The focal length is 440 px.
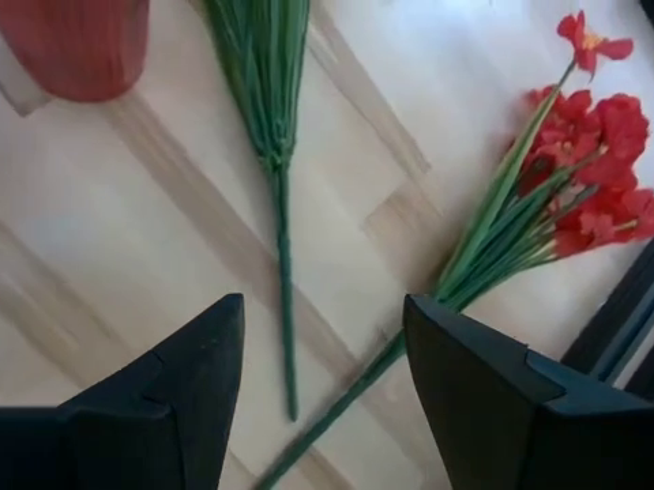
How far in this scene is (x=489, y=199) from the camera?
0.230 m

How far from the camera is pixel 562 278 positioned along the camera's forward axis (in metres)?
0.282

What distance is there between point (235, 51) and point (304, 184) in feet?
0.224

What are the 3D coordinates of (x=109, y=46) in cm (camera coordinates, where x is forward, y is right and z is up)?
(13.8, -7.1, 6.5)

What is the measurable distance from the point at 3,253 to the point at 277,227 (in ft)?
0.372

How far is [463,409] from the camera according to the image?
0.082 m

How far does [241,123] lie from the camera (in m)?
0.204

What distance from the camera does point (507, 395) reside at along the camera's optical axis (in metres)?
0.069

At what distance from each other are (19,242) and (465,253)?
20.0cm

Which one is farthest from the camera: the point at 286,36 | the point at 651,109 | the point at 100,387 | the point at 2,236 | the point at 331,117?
the point at 651,109

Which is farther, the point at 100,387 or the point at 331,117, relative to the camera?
the point at 331,117

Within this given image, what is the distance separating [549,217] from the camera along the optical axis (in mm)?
244

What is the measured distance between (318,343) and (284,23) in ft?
0.488

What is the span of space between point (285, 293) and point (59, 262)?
0.098 meters

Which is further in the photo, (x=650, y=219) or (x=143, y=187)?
(x=650, y=219)

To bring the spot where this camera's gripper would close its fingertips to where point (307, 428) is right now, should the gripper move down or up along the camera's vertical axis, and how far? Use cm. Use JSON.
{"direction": "down", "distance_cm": 7.1}

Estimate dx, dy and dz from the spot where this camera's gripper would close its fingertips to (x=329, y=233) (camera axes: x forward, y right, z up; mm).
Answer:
(111, -2, 23)

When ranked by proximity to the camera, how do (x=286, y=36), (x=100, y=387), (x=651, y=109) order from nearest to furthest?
1. (x=100, y=387)
2. (x=286, y=36)
3. (x=651, y=109)

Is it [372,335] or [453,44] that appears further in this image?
[453,44]

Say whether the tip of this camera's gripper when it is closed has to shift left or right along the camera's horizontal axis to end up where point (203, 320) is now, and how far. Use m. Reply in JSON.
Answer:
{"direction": "left", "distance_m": 0.026}

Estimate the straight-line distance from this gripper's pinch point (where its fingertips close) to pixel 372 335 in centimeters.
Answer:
12.4

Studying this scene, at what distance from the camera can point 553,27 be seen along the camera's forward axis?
0.938 ft

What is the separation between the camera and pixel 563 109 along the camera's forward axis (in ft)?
0.860

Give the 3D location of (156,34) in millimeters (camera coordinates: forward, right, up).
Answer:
(189, -76, 93)

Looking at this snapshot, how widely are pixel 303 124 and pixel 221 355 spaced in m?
0.160

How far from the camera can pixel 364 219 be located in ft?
0.752

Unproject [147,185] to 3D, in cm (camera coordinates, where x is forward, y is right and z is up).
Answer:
(18.7, -7.8, 2.6)
